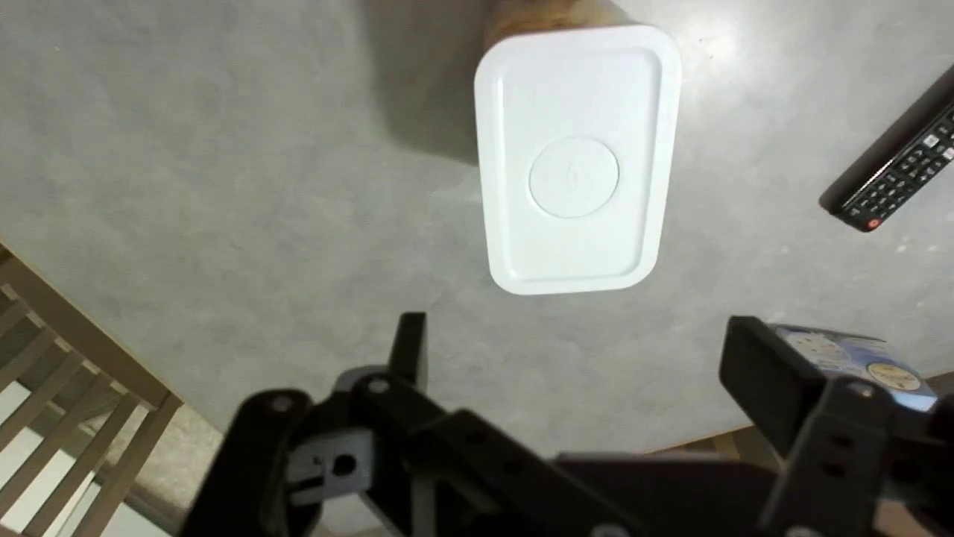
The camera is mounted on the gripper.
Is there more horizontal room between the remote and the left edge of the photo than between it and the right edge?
yes

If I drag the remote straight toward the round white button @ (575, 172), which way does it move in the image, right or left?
left

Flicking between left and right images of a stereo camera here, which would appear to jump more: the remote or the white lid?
the white lid

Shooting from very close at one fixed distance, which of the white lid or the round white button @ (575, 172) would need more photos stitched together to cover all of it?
the white lid

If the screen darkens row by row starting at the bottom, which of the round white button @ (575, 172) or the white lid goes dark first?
the round white button

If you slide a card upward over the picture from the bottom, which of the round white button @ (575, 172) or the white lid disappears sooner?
the round white button

